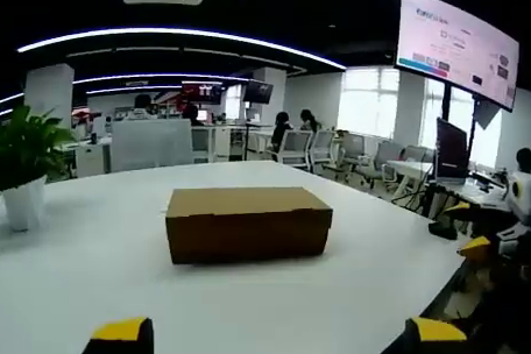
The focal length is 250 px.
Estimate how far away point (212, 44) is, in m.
4.27
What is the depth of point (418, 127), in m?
4.26
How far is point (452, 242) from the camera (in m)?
0.56
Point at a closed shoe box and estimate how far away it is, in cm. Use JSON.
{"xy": [248, 224], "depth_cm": 41.1}
